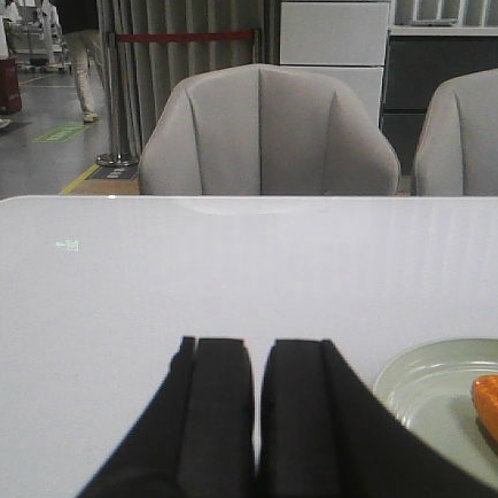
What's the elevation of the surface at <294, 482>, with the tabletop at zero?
0.202 meters
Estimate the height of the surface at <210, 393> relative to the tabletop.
0.204 meters
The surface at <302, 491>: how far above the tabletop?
0.202 meters
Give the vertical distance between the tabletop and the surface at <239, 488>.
0.204 meters
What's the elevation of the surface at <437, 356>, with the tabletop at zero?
0.025 meters
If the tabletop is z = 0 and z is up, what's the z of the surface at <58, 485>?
0.000 meters
